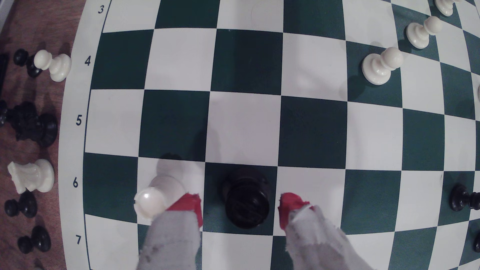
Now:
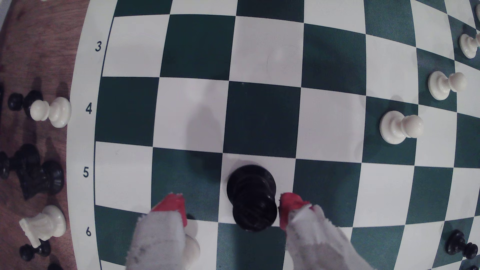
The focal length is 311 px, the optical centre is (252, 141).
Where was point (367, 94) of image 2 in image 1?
[346, 39]
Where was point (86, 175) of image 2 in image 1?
[79, 123]
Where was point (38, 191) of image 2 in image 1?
[30, 136]
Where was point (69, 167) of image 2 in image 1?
[63, 118]
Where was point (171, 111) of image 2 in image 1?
[163, 57]
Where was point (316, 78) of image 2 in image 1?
[297, 25]
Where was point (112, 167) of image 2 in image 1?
[104, 112]
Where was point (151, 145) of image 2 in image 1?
[142, 87]
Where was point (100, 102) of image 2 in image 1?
[99, 54]
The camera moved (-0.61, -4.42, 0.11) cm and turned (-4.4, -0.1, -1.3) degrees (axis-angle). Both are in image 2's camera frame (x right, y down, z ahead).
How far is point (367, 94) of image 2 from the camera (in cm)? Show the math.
In image 1: (346, 39)
Lens distortion: too large to triangulate
Depth by eye ≈ 15.6 cm
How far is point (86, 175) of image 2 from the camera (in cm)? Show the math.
In image 1: (79, 123)
Lens distortion: too large to triangulate
Depth by eye ≈ 15.3 cm
